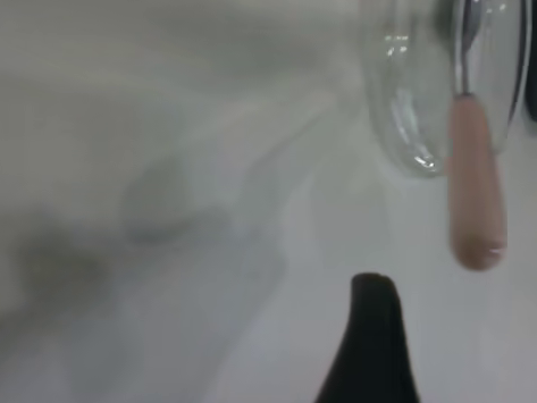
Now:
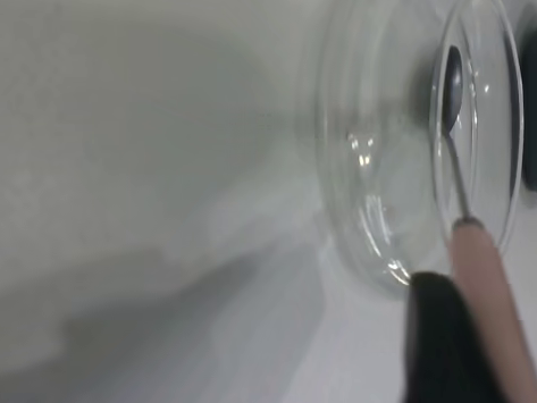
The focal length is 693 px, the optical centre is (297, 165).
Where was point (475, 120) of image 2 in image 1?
[489, 46]
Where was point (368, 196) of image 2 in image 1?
[398, 89]
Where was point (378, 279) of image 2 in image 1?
[406, 161]
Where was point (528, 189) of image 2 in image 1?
[532, 118]
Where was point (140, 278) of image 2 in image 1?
[238, 105]
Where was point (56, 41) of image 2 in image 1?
out of view
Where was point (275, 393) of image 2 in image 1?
[323, 224]
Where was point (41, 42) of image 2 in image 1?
out of view
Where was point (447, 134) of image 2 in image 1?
[465, 52]
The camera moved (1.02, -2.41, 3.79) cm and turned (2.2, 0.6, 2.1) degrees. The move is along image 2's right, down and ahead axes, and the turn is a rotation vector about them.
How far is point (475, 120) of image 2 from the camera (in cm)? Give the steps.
In image 1: (489, 46)
Lens distortion: small
Corrected for the turn = (489, 46) rotated by (-2.2, -0.6, -2.1) degrees = (476, 67)
Parallax in y = 67 - 120 = -53 px
Pixels from centre = 67 - 165 = -98 px
Depth = (focal length · move down - pixels from centre · move ahead) / parallax = (693 · (-2.41) - (-98) · 3.79) / (-53) = (-1670.13 - (-371.42)) / (-53) = -1298.71 / (-53) = 24.5 cm
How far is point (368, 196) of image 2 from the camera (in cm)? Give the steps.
In image 1: (398, 89)
Lens distortion: small
Corrected for the turn = (398, 89) rotated by (-2.2, -0.6, -2.1) degrees = (388, 112)
Parallax in y = 112 - 196 = -84 px
Pixels from centre = 112 - 165 = -53 px
Depth = (focal length · move down - pixels from centre · move ahead) / parallax = (693 · (-2.41) - (-53) · 3.79) / (-84) = (-1670.13 - (-200.87)) / (-84) = -1469.26 / (-84) = 17.5 cm
